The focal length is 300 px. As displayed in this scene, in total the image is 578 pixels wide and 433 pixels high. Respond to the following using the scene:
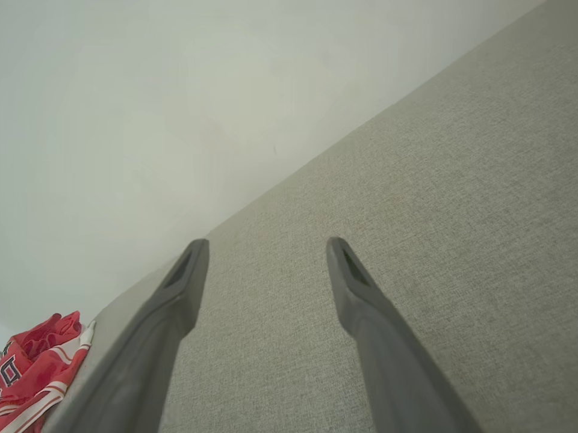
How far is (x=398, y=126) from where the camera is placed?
34.3 cm

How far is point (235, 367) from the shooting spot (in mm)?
232

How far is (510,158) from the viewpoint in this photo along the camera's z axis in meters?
0.211

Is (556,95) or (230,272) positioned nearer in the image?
(556,95)

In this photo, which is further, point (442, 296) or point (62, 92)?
point (62, 92)

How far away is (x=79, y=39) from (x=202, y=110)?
0.779 ft

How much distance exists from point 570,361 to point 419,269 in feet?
0.281

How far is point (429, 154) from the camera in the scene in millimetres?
267

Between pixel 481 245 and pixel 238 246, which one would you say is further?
pixel 238 246

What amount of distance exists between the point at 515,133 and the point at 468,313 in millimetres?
150

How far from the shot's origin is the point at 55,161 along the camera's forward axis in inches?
24.84

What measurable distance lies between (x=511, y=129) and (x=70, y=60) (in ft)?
2.222

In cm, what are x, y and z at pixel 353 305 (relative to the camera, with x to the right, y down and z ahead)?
(1.8, 2.5, 8.1)

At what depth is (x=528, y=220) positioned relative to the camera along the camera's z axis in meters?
0.174

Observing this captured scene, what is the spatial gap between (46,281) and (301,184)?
0.882m

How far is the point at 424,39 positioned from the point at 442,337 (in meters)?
0.519

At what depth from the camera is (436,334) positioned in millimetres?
162

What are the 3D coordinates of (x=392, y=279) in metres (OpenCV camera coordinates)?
(0.071, 0.044, 0.201)

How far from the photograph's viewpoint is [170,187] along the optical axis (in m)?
0.658

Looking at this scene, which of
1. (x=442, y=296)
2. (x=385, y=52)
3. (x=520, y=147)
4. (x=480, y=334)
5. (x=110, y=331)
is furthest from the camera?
(x=385, y=52)

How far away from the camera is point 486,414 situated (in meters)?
0.127

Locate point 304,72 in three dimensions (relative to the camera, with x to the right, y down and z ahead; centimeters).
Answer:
(2.8, -25.3, 53.8)

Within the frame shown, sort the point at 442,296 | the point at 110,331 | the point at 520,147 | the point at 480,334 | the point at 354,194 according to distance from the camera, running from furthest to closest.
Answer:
the point at 110,331 > the point at 354,194 > the point at 520,147 > the point at 442,296 > the point at 480,334
